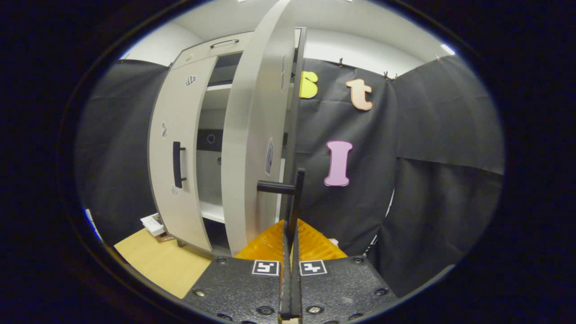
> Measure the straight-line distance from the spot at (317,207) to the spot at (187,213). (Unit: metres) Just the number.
0.765
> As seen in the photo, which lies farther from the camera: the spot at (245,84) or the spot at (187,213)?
spot at (187,213)
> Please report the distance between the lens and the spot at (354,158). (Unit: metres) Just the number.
0.848
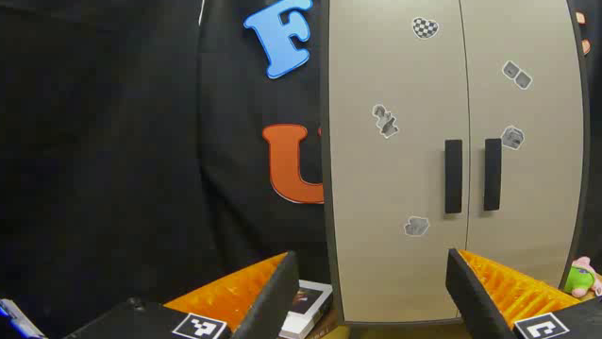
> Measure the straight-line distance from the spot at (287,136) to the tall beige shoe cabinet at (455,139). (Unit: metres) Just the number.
0.661
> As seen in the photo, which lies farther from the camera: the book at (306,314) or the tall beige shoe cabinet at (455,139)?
book
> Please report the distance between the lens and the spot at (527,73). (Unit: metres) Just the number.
0.415
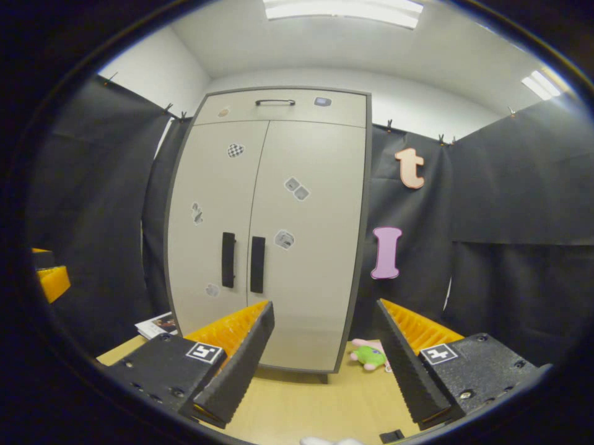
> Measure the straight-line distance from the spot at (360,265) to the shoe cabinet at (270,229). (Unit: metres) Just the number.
0.232
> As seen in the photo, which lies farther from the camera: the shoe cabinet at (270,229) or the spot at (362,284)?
spot at (362,284)
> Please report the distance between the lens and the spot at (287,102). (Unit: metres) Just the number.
0.486
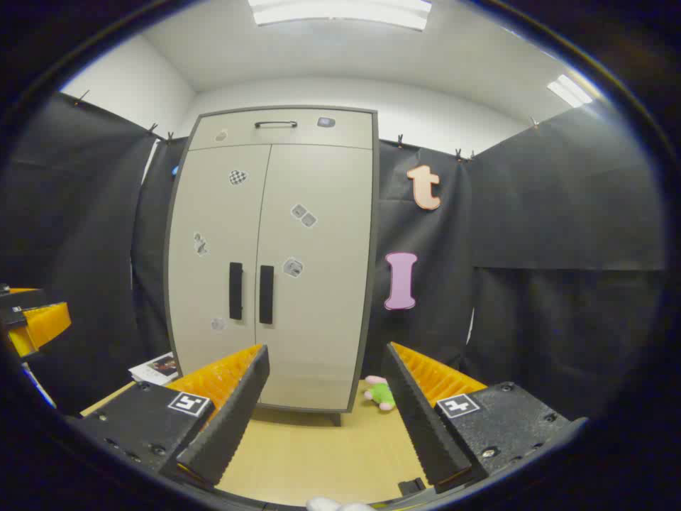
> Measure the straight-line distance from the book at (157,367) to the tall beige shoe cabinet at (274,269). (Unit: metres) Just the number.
0.691
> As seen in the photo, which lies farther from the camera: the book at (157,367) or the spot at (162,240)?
spot at (162,240)
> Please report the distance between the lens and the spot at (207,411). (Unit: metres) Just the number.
0.057
